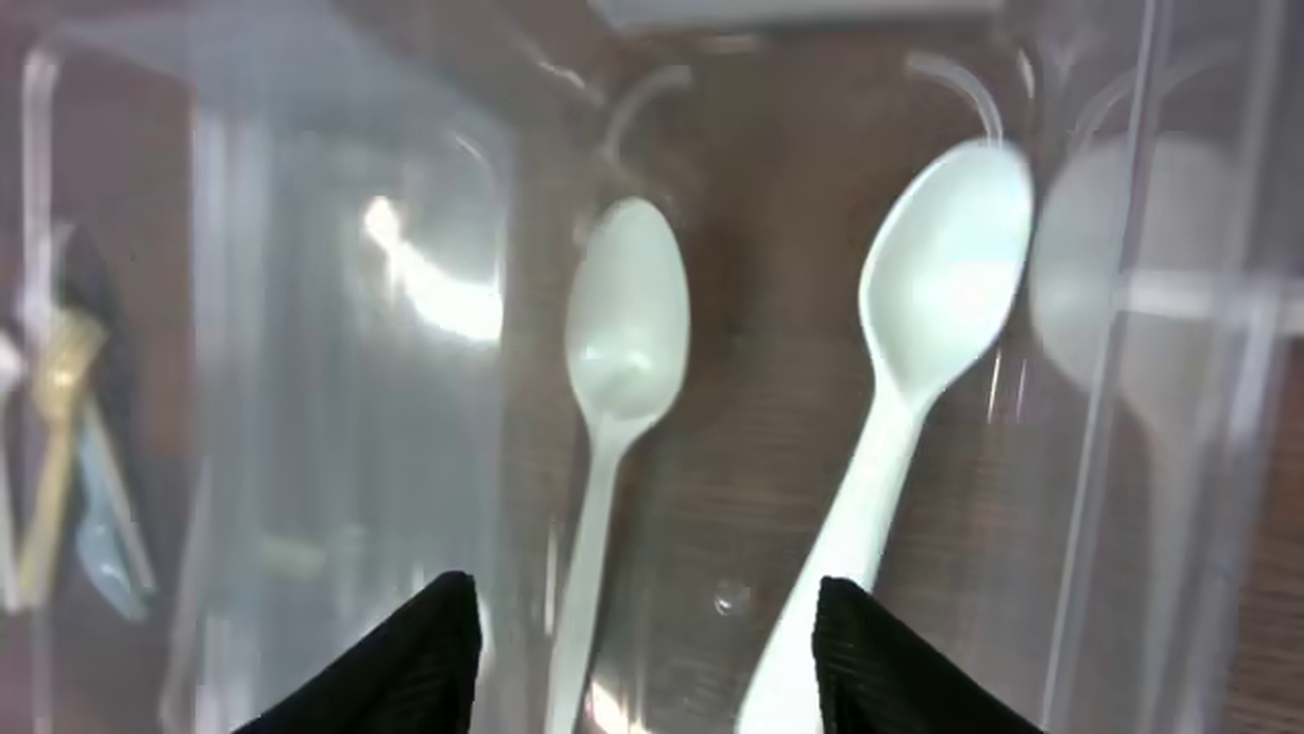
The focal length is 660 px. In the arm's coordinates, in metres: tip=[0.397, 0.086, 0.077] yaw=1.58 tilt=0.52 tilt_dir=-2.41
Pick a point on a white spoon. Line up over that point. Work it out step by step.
White spoon: at (626, 323)
Spot straight below the gripper: (764, 479)
Offset right in the image ≈ -0.041 m
Offset up in the image ≈ 0.042 m
Image right, in the arm's axes = (cos(yaw), sin(yaw)) = (cos(1.58), sin(1.58)) = (-0.009, 1.000)
Image up, in the arm's axes = (-sin(yaw), cos(yaw)) = (-1.000, -0.009)
Move = offset right × image right + offset up × image up = -0.041 × (-0.009, 1.000) + 0.042 × (-1.000, -0.009) = (-0.042, -0.041) m
Target = tip + move = (0.397, 0.086) + (-0.042, -0.041) = (0.355, 0.045) m
Distance to move = √((-0.042)² + (-0.041)²) = 0.059 m
Lined up before the move (within 0.02 m)? 0.059 ≥ 0.02, so no
